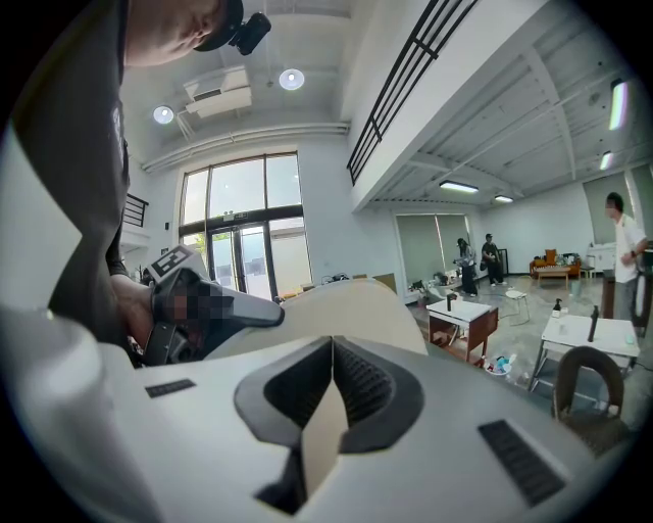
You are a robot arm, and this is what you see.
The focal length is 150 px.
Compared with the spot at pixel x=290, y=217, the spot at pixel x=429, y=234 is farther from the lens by 0.61 meters.
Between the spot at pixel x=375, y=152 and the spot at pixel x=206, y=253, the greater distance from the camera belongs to the spot at pixel x=206, y=253.
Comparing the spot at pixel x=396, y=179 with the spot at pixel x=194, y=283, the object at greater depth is the spot at pixel x=396, y=179.
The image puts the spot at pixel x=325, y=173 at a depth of 3.57 meters.
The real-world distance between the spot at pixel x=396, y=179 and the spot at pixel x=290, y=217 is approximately 2.49 meters.
